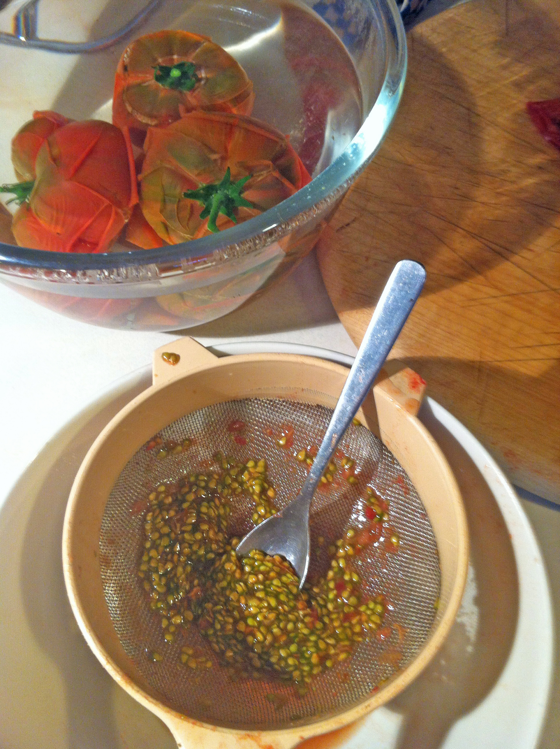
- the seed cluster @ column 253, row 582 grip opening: 0.099 m.
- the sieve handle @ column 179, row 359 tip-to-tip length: 0.023 m.
